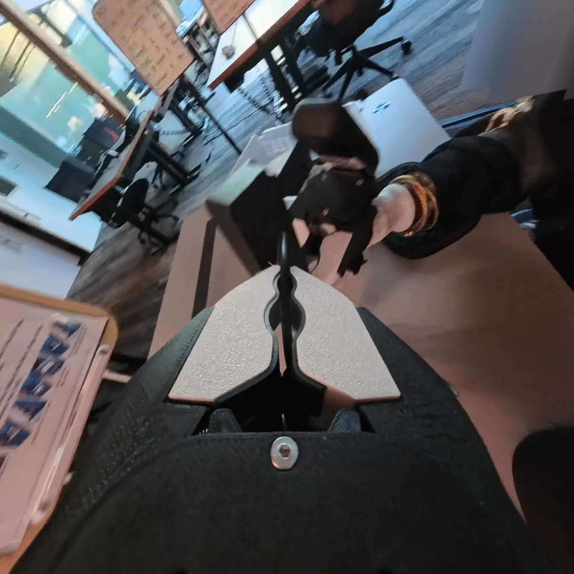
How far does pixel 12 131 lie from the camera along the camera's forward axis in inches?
151.00

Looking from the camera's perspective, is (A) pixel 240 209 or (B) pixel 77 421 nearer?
(A) pixel 240 209

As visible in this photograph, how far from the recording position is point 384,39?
6.761 feet

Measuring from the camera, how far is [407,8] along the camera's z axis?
81.88 inches

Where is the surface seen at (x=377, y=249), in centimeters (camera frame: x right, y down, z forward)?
(14.7, -6.1, 39.1)

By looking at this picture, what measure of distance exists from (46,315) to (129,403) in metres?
0.458

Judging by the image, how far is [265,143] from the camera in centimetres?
61.5

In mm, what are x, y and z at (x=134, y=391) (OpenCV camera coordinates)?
(-41, 28, 65)

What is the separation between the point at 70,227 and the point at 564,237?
5634 millimetres

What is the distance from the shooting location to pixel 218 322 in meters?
0.088

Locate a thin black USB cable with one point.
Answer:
(283,248)

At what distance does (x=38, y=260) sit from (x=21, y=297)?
4.847 metres

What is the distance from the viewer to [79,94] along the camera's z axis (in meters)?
4.341

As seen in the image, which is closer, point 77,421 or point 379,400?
point 379,400

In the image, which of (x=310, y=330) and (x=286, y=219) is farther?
(x=286, y=219)

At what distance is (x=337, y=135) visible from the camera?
6.76 inches

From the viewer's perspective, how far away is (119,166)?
1.978 m

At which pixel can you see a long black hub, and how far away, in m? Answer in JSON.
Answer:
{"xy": [248, 230], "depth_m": 0.152}

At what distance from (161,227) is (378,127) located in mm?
3012
